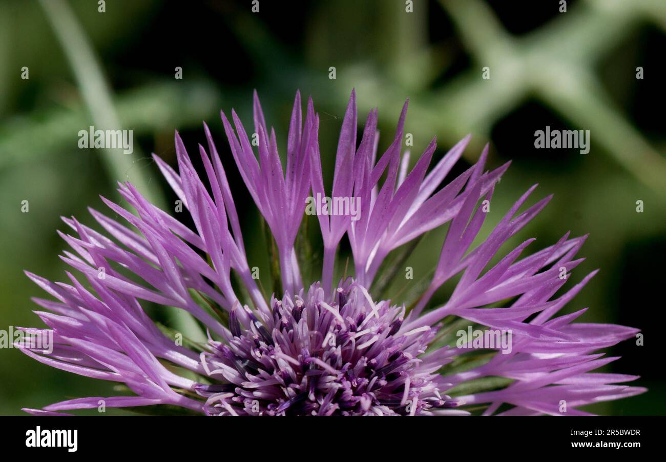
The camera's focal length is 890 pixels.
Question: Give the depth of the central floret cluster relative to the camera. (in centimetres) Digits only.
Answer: 7.0

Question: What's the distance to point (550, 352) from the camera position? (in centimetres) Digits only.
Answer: 6.8

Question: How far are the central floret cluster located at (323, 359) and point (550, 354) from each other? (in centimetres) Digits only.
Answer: 1.8

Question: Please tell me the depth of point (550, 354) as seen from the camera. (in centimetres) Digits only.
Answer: 7.0

